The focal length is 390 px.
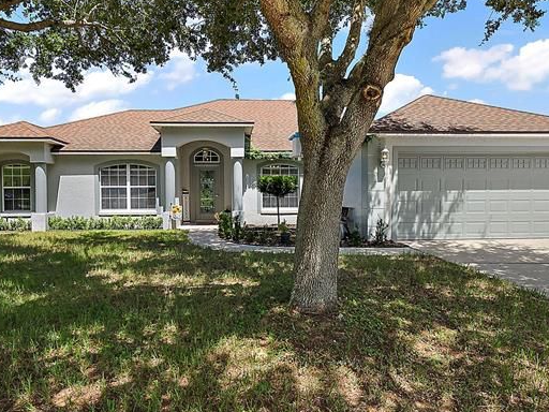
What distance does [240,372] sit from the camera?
344 centimetres

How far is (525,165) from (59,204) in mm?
16456

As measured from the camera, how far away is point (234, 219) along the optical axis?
13021 mm

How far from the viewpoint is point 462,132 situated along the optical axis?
418 inches

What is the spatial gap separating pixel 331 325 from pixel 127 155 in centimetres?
1331

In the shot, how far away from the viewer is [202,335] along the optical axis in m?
4.22

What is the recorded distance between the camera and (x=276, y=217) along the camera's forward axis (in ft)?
54.1

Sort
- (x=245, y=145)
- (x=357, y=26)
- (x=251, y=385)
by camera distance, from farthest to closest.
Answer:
(x=245, y=145) → (x=357, y=26) → (x=251, y=385)

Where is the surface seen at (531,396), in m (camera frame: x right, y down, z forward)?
(2.05, 1.52, 3.20)

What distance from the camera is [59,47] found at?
915cm

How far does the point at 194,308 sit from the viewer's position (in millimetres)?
5117

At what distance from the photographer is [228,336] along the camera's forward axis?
4193 millimetres

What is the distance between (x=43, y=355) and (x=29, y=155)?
1334cm

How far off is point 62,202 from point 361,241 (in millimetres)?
12052

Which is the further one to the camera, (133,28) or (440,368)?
(133,28)

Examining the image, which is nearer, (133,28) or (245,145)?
(133,28)

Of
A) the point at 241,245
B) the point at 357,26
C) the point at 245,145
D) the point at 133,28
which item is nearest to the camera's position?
the point at 357,26

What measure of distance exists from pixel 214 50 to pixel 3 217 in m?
11.5

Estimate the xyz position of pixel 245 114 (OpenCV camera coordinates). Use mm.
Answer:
(-1552, -4691, 19844)

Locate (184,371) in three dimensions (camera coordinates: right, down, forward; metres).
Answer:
(-0.80, 1.47, 3.42)

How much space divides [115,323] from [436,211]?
31.1ft

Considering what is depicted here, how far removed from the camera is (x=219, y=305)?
17.2 feet

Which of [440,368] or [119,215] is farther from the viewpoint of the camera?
[119,215]
